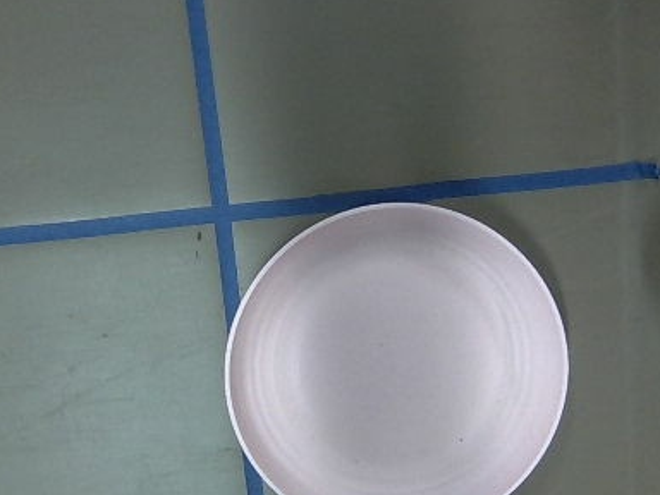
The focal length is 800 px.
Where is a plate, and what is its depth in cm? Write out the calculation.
Location: (396, 344)
Edges: (226, 370), (568, 370)
Span in pixels = 568 - 226 = 342 px
Actual span ≈ 20.0 cm
Depth = focal length · actual span / span in pixels = 800 · 20.0 / 342 = 46.8 cm
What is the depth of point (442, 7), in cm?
45.3
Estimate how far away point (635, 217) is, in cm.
47.7
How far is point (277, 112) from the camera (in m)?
0.460
